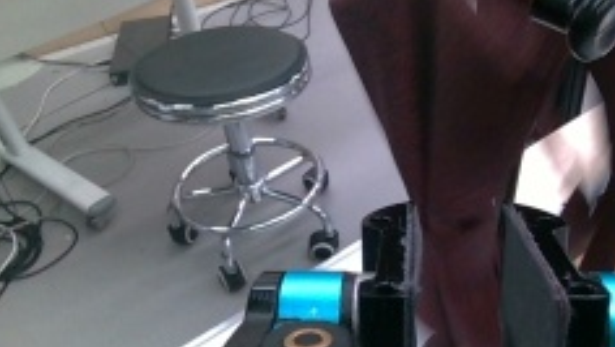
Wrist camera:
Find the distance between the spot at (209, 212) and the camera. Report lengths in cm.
approx. 135.9 cm
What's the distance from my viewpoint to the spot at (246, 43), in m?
approx. 1.086 m
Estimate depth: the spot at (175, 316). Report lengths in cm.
approx. 115.6 cm
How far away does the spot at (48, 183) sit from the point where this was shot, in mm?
approx. 1470 mm
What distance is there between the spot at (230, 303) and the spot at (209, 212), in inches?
approx. 10.7 in
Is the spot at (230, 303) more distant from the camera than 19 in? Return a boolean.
true
